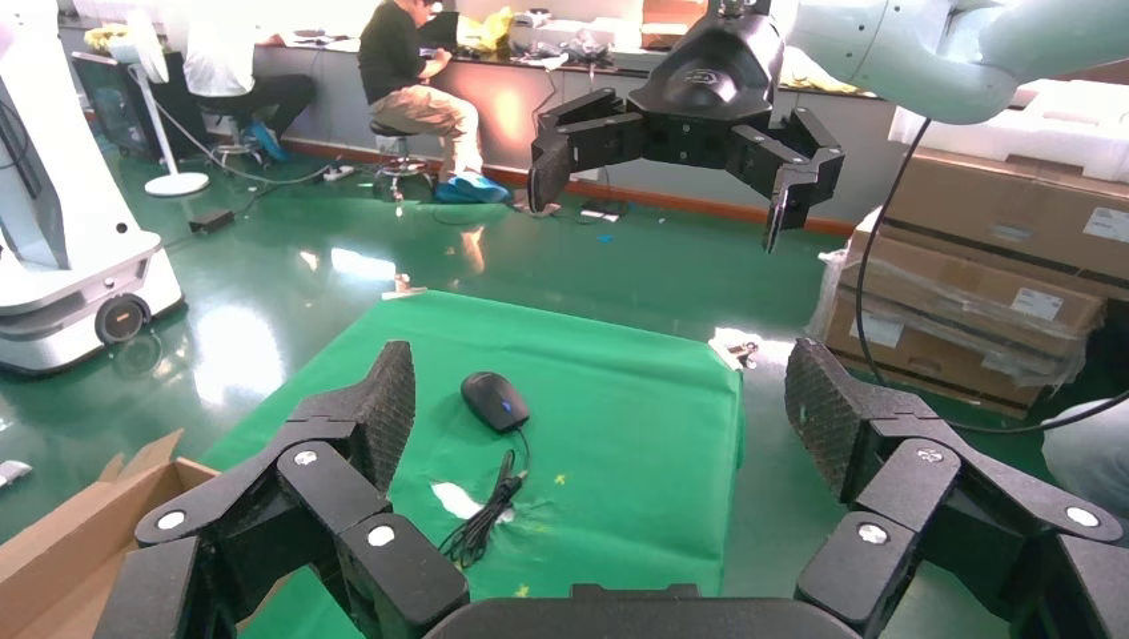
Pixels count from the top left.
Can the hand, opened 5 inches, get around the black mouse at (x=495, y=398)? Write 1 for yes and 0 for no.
1
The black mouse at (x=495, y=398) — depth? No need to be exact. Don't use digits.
twenty-nine inches
